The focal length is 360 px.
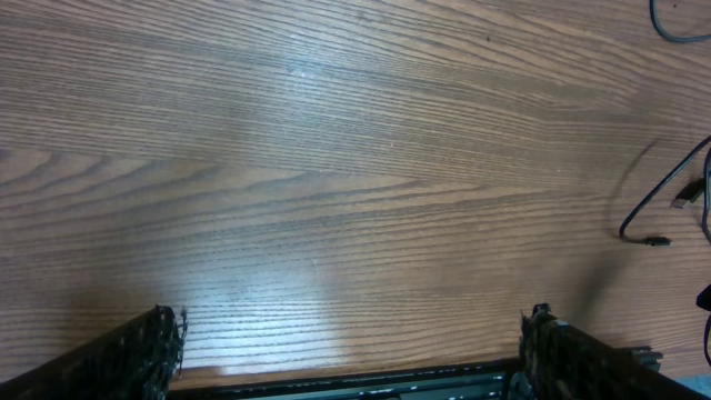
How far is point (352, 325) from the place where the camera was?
1.175 ft

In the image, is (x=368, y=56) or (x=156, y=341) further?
(x=368, y=56)

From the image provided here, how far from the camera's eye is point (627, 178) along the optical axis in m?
0.417

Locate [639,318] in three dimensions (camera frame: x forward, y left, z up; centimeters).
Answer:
(47.8, -37.8, -15.7)

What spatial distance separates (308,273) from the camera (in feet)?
1.094

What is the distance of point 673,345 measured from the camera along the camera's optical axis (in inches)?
20.10

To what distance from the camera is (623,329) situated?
47.4 centimetres

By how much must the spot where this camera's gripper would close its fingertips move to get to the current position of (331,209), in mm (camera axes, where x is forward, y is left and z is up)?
(231, 22, 26)

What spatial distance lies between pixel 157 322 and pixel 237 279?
240 mm

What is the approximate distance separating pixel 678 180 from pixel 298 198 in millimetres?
467

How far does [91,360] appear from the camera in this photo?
66 millimetres

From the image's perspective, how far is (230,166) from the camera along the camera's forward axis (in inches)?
11.56

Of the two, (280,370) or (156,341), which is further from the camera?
(280,370)

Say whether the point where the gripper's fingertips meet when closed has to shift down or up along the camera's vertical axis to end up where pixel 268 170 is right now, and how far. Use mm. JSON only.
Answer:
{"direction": "up", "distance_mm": 59}

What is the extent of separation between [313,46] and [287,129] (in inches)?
2.77

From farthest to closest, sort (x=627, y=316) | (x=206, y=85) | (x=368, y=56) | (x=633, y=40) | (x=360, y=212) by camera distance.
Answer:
1. (x=627, y=316)
2. (x=633, y=40)
3. (x=360, y=212)
4. (x=368, y=56)
5. (x=206, y=85)

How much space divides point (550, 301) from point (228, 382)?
0.365 metres

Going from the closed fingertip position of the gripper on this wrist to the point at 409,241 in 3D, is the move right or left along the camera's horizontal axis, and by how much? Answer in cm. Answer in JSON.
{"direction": "right", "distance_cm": 5.2}

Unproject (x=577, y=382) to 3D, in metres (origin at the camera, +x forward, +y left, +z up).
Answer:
(0.076, -0.047, -0.039)

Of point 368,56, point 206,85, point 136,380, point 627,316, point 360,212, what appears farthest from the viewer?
point 627,316

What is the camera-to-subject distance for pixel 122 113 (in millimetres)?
264

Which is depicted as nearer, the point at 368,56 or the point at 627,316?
the point at 368,56

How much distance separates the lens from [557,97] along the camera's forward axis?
36.7 cm

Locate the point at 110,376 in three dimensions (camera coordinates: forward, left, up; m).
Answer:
(0.071, 0.049, -0.035)

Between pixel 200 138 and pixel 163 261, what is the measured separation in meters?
0.106

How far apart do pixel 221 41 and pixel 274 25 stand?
0.043 m

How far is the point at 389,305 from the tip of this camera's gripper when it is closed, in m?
0.281
